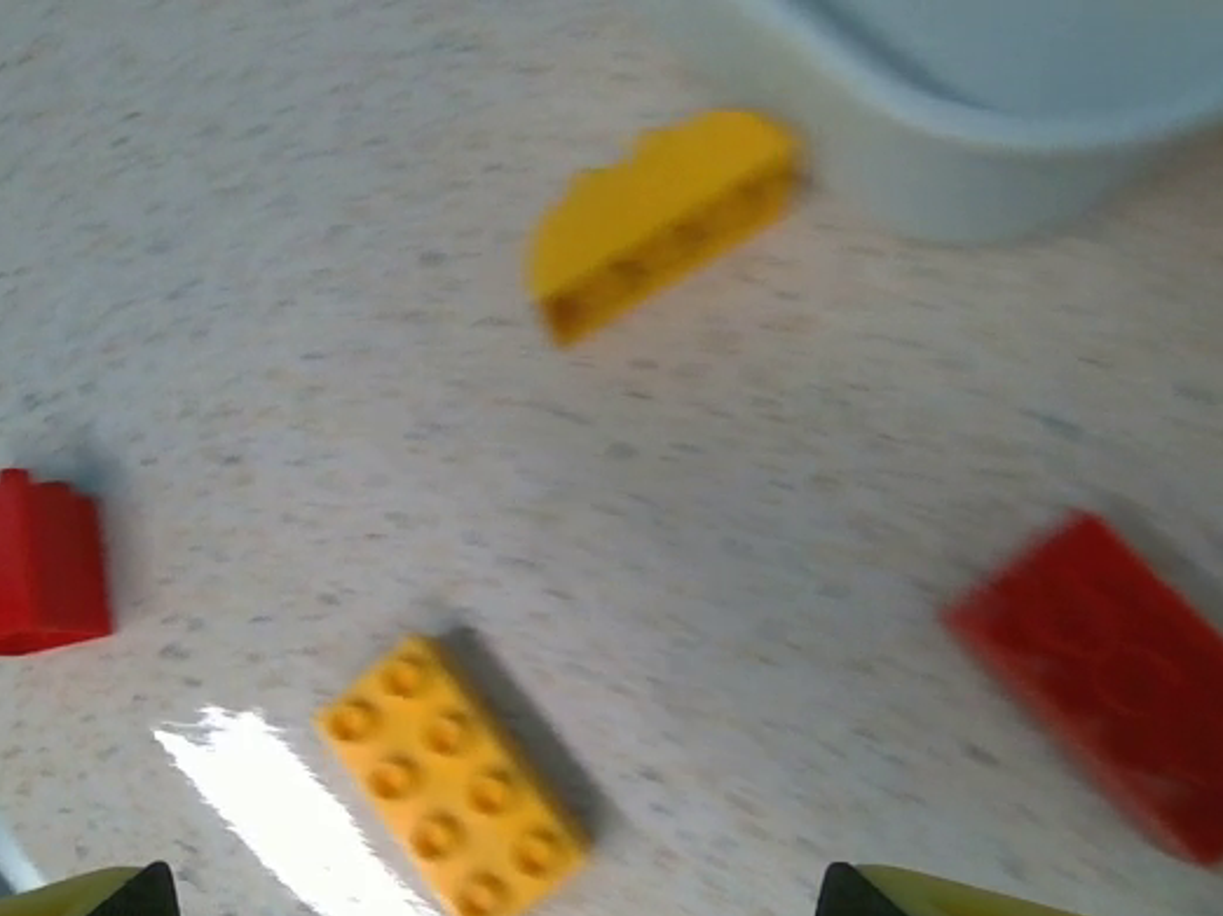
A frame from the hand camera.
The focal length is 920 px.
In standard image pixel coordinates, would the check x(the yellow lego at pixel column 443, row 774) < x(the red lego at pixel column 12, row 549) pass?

No

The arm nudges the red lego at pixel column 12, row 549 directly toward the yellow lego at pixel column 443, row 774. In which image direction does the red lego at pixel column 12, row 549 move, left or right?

Right

